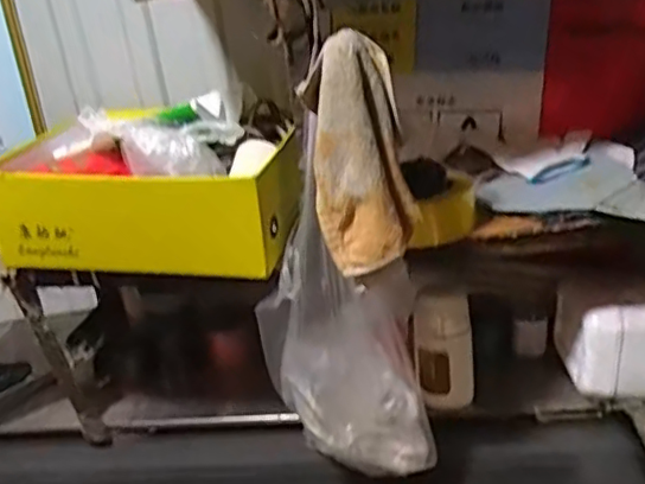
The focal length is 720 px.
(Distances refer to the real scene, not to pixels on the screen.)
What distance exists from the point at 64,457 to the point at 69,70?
566mm

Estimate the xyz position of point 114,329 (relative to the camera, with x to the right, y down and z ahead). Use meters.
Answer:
(-0.322, 0.135, 1.112)

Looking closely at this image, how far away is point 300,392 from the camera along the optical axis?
0.77 metres

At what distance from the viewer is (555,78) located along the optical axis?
1.00m

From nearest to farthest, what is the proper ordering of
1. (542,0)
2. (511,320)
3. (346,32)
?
(346,32) < (542,0) < (511,320)

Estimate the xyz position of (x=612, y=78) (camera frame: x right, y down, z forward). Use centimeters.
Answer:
(39.7, -22.3, 99.4)

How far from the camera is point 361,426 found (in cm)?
77.8

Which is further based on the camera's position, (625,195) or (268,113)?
(268,113)

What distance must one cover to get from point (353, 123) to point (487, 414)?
47.5 cm

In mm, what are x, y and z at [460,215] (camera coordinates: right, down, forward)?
(153, -30, 801)

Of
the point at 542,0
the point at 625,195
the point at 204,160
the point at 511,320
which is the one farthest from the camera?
the point at 511,320

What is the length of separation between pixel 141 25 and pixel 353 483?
70.4 centimetres

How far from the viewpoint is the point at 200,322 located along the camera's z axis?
1.15 m

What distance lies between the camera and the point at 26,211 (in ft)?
2.74

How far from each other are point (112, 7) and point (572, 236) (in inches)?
28.94

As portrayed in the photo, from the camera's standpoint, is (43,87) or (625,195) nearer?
(625,195)

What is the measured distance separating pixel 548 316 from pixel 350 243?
0.48m

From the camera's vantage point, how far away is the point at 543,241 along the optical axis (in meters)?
0.83

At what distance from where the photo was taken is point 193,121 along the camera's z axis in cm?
89.3

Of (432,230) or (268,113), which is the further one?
(268,113)

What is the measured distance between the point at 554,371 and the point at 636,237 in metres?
0.23

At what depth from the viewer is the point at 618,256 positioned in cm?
98.5

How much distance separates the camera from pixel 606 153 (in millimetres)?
874
